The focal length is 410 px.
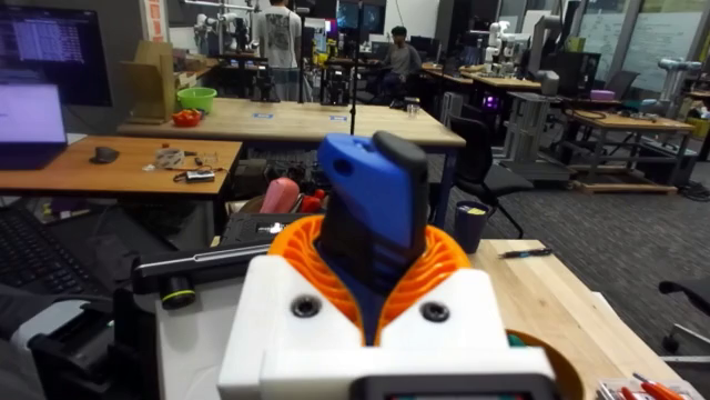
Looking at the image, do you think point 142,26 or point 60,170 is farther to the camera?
point 142,26

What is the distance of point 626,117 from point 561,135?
66.5cm

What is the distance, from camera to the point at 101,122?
1803 millimetres

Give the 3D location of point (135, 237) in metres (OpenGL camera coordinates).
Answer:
(-0.459, -0.094, -0.826)

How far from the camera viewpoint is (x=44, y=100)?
143.5cm

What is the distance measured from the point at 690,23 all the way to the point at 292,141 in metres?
5.002

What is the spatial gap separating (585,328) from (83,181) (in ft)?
4.534

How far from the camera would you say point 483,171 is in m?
2.363

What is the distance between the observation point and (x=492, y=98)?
431.1 cm

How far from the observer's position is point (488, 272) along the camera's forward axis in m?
0.843

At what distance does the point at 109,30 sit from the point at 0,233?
1.490m

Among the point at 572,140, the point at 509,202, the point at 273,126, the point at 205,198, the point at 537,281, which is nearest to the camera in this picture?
the point at 537,281

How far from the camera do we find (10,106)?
54.85 inches

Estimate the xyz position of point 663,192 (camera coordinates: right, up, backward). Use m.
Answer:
(2.866, -0.017, -3.837)

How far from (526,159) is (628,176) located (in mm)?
1054

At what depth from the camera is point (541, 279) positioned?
2.750 feet

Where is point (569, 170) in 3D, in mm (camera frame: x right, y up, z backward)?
(1990, 195, -3880)

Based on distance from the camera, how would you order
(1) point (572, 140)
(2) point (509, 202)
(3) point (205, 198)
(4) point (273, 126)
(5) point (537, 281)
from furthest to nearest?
(1) point (572, 140)
(2) point (509, 202)
(4) point (273, 126)
(3) point (205, 198)
(5) point (537, 281)

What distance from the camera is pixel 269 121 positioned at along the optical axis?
6.870ft

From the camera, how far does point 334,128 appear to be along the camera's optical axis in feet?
6.876

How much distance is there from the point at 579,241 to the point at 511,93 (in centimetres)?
175.6

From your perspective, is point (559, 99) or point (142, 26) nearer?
point (142, 26)
